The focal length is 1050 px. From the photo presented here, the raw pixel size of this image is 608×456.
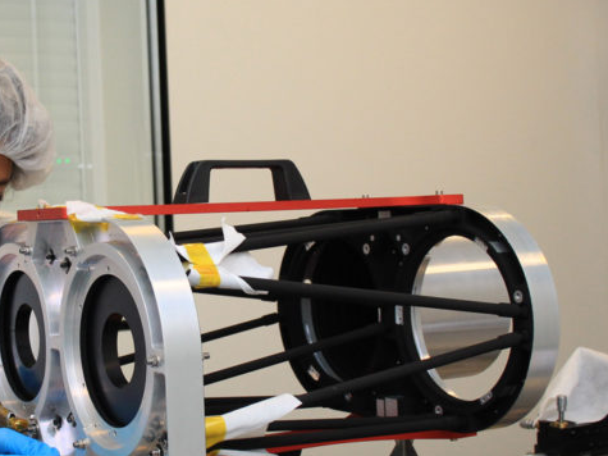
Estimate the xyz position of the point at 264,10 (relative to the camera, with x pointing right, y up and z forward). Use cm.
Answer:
(-11, 59, 289)

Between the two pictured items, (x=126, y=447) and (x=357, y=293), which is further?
(x=357, y=293)

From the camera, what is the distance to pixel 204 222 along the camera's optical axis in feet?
7.35

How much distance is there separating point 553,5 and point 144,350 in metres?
2.91

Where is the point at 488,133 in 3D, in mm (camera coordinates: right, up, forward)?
(560, 289, 3344)

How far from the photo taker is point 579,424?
150 centimetres

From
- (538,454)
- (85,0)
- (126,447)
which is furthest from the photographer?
(85,0)

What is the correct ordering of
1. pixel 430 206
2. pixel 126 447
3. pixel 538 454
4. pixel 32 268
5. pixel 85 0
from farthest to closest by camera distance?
pixel 85 0 → pixel 538 454 → pixel 430 206 → pixel 32 268 → pixel 126 447

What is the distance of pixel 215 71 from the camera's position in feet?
9.19

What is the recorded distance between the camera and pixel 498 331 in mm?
1268

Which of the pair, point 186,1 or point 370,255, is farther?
point 186,1

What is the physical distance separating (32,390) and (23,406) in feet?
0.07

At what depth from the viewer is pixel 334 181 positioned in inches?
118

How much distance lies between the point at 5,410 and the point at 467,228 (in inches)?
21.9

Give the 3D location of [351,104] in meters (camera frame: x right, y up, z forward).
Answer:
(0.13, 0.35, 3.06)

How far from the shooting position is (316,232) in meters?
1.14

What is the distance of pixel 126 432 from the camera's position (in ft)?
2.92

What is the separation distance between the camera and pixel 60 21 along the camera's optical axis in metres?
2.60

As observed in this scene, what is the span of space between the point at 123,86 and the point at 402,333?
1572 mm

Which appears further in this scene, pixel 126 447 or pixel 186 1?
pixel 186 1

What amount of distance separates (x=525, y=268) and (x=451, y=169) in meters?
2.12

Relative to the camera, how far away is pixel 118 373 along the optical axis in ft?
3.17

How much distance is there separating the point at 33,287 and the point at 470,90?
7.93 ft
